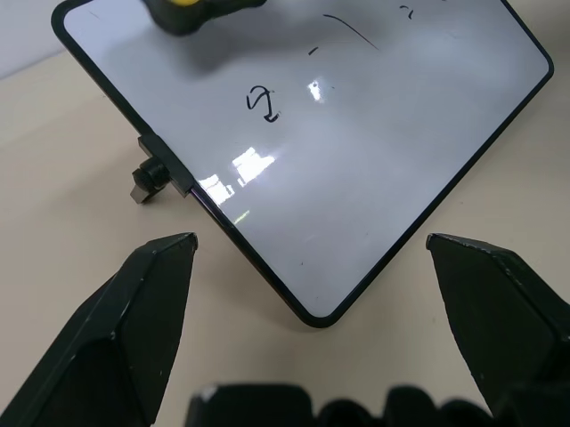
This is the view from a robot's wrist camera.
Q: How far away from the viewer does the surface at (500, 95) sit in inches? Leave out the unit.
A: 9.8
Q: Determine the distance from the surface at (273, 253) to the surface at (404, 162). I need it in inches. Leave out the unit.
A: 3.9
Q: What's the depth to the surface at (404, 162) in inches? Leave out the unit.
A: 8.3
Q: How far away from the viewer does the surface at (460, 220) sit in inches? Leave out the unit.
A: 8.3
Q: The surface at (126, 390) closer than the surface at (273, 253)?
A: yes
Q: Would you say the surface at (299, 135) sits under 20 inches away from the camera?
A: yes
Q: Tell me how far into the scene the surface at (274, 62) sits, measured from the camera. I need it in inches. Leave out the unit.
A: 7.7
